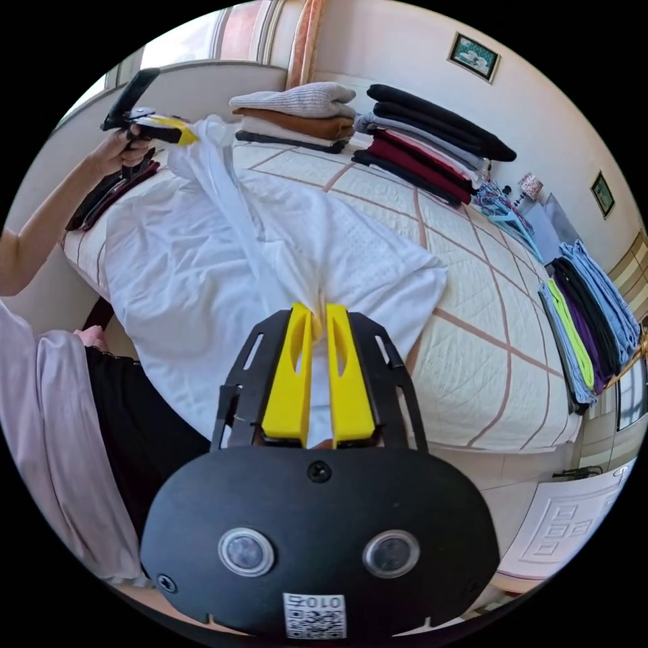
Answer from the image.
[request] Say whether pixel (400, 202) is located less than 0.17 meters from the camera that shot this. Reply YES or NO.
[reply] NO
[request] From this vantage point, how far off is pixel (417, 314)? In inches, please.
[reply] I'd say 7.4 inches.
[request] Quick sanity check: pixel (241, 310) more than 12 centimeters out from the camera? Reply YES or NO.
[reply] YES
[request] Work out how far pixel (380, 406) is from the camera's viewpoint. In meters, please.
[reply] Around 0.067 meters.
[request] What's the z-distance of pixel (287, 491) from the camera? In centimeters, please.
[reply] 4.0 centimeters, roughly.
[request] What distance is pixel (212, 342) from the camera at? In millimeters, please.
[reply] 164 millimeters.
